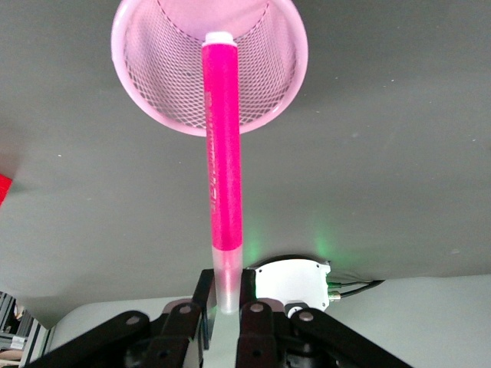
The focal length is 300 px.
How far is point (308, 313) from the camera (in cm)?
11.1
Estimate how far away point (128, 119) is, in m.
0.288
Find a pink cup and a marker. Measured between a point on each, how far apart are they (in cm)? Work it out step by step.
Pink cup: at (285, 84), depth: about 16.0 cm
Marker: at (222, 152), depth: about 12.4 cm
Offset across the image: about 5.1 cm
Depth offset = 16.0 - 12.4 = 3.6 cm
Distance = sqrt(offset across the image^2 + depth offset^2) = sqrt(5.1^2 + 3.6^2) = 6.2 cm
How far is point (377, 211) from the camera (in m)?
0.477
